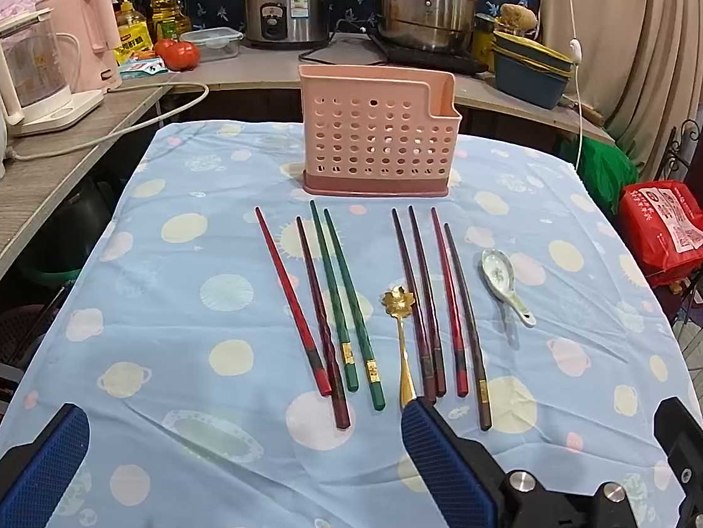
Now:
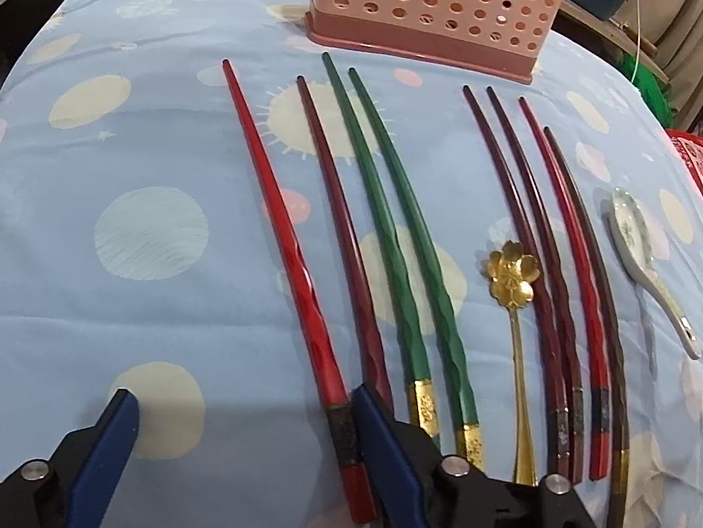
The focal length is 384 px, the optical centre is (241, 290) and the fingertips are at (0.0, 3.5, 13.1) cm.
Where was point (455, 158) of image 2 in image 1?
[376, 252]
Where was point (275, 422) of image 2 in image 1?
[285, 359]
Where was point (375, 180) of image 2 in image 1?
[330, 267]
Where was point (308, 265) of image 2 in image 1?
[299, 303]
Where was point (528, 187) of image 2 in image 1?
[421, 260]
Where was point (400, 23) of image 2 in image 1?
[354, 176]
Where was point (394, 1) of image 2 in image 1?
[349, 164]
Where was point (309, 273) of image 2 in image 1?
[299, 306]
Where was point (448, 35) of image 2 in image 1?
[383, 178]
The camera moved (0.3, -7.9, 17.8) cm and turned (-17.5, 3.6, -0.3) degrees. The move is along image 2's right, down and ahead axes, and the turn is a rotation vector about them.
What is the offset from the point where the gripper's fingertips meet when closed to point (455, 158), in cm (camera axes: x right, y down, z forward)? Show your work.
Same point in image 1: (376, 252)
Lens distortion: too large to triangulate
Depth by eye ≈ 16.6 cm
Right of the camera ≈ 10.9 cm
Down from the camera ≈ -6.7 cm
From the fingertips = (right, down, depth) - fingertips = (10.9, -6.7, 16.6) - (0.0, 3.5, 13.1) = (10.9, -10.2, 3.5) cm
Between the fingers? no
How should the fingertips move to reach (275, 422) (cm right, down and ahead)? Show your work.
Same point in image 1: (285, 359)
Lens distortion: small
Without the rotation = (285, 359) rotated by (17.5, -3.6, 0.3) degrees = (260, 241)
Shift in y = 241 - 422 = -181 px
Pixels from centre = 241 - 290 = -49 px
Depth = (focal length * move down - pixels from centre * move ahead) / shift = (384 * (-7.9) - (-49) * 17.8) / (-181) = (-3033.6 - (-872.2)) / (-181) = -2161.4 / (-181) = 11.9 cm
Right of the camera ≈ 1.1 cm
Down from the camera ≈ 4.3 cm
From the fingertips = (right, down, depth) - fingertips = (1.1, 4.3, 11.9) - (0.0, 3.5, 13.1) = (1.1, 0.8, -1.2) cm
Between the fingers? yes
